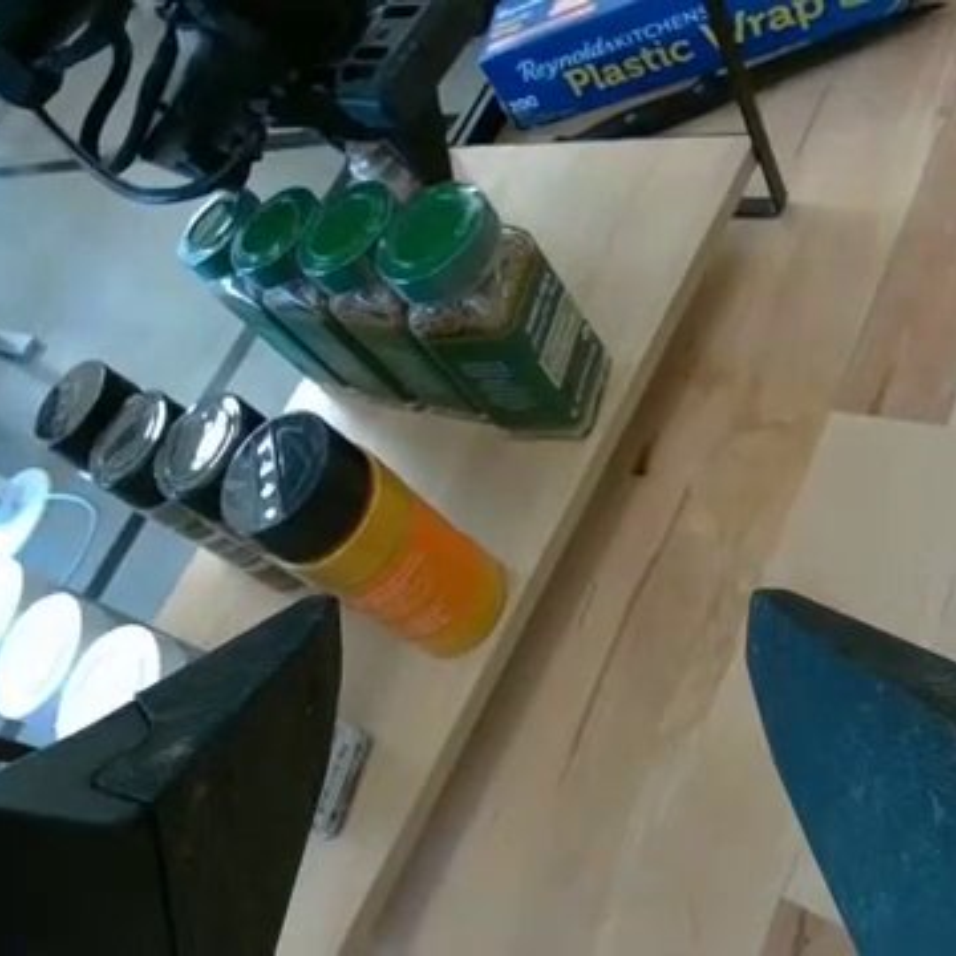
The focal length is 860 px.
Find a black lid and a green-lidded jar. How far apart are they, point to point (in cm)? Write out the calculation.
Black lid: at (301, 476), depth ≈ 25.8 cm
Green-lidded jar: at (500, 327), depth ≈ 29.9 cm
Offset in the image plane ≈ 8.1 cm
Depth offset = 29.9 - 25.8 = 4.1 cm
Straight-line distance = sqrt(offset in the image plane^2 + depth offset^2) = sqrt(8.1^2 + 4.1^2) = 9.1 cm
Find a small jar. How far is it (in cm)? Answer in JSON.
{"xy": [266, 242], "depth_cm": 34.6}
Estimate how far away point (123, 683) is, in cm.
25.9
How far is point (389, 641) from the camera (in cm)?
35.4
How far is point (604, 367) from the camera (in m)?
0.352
